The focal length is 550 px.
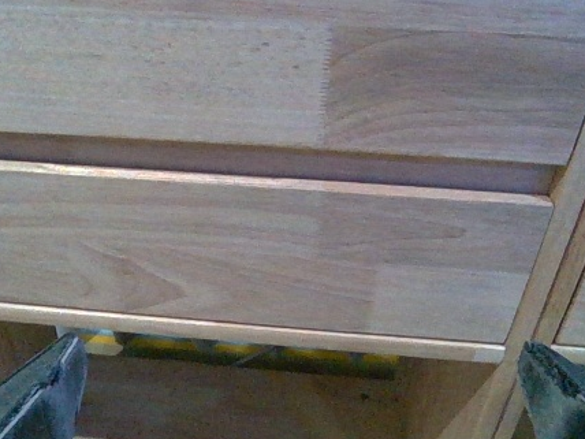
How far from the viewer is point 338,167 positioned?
388 mm

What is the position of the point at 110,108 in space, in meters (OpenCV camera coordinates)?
(-0.124, -0.075, 0.365)

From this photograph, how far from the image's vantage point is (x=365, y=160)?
0.383 m

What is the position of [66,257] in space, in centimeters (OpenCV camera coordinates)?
(-18.4, 3.1, 42.9)

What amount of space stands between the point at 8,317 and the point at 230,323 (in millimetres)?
200

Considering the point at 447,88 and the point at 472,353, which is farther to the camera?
the point at 472,353

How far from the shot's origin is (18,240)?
1.387 feet

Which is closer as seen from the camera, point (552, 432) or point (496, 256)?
point (552, 432)

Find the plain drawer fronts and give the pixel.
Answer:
(185, 237)

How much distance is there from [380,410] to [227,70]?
0.628 m

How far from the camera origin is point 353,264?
0.421 m

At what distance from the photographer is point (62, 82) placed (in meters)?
0.356

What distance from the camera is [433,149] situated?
37.2 centimetres

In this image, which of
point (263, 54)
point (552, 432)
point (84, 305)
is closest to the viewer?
point (552, 432)

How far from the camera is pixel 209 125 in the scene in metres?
0.369

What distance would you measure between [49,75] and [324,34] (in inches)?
7.15

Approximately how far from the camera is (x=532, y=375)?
0.100 m

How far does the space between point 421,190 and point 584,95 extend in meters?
0.113
